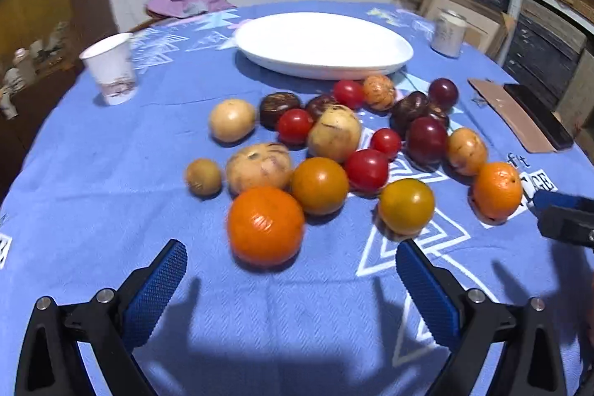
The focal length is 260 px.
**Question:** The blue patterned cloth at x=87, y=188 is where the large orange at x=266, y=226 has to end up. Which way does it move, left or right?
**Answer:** Left.

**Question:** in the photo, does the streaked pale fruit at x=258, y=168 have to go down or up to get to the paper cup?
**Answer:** Up.

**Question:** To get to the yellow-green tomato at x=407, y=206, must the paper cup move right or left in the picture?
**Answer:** Right.

